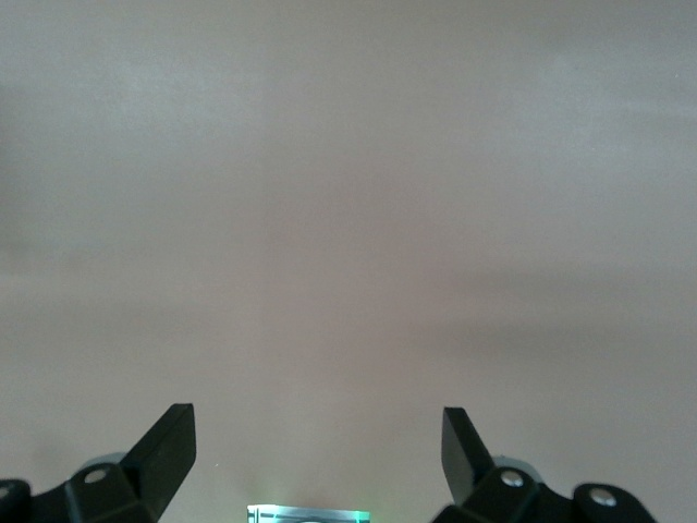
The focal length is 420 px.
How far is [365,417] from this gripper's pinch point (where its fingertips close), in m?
0.49

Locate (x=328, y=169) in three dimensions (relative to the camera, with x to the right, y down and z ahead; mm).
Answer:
(-30, -122, 547)

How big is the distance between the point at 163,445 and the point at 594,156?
58.8cm

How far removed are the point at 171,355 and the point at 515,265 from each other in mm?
500

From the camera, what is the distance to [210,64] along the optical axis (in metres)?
0.52

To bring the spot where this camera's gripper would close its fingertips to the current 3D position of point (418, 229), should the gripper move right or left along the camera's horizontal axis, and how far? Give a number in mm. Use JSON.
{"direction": "right", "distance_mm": 101}

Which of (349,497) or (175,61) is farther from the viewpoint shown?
(349,497)

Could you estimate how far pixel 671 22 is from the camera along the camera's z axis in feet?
1.66

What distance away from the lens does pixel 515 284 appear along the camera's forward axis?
0.58 metres

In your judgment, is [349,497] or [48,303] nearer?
[48,303]

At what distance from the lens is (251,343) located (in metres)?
0.60

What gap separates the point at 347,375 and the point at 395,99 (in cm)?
38.0

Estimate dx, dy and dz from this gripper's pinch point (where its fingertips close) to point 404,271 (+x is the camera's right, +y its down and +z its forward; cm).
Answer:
(8.3, -4.8, 41.1)

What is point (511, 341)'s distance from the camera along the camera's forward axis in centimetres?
59.4

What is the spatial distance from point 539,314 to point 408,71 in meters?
0.37

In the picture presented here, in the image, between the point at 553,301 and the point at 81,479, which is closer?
the point at 81,479

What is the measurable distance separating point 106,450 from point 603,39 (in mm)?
892

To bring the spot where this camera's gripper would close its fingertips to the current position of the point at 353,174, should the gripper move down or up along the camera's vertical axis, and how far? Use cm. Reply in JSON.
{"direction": "up", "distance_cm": 17.5}

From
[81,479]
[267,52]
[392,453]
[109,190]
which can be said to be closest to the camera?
[81,479]

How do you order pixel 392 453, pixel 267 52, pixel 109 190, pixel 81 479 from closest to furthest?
pixel 81 479 → pixel 267 52 → pixel 109 190 → pixel 392 453

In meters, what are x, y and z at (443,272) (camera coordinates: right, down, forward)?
(0.126, 0.013, 0.574)

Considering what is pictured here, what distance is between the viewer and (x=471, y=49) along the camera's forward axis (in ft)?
1.69

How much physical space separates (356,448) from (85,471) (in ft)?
1.87

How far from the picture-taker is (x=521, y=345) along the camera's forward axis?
1.952ft

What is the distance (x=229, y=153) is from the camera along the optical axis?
1.786 feet

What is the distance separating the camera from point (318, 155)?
0.54m

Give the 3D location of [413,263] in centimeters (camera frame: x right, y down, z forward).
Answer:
(8.4, 0.0, 57.2)
